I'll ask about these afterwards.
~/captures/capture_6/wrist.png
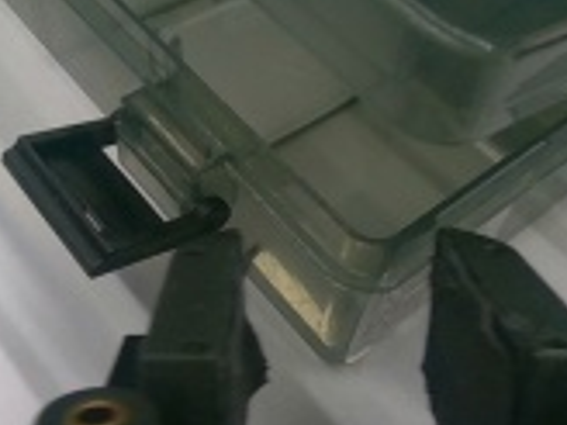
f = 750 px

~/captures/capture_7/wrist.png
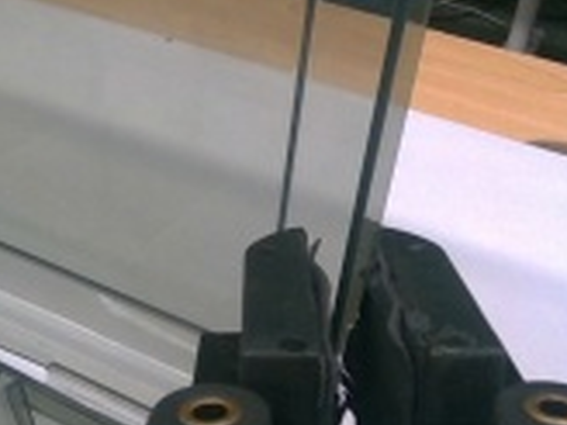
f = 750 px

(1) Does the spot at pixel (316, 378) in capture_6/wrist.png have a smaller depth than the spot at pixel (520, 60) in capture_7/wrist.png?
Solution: yes
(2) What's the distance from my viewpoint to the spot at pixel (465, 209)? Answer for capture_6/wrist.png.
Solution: 9.0cm
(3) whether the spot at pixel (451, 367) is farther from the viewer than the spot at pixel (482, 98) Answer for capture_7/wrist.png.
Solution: no
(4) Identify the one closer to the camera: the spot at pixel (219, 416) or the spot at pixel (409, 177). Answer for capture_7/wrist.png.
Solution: the spot at pixel (219, 416)
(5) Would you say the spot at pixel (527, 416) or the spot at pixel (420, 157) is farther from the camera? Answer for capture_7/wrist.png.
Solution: the spot at pixel (420, 157)
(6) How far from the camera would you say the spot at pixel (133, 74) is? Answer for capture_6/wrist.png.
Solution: 12.3cm
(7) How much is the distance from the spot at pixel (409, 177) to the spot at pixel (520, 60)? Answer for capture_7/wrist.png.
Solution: 13.2cm
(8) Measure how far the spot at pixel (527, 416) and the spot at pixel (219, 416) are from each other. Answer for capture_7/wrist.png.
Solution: 2.8cm
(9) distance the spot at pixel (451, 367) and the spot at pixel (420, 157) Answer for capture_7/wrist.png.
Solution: 17.7cm
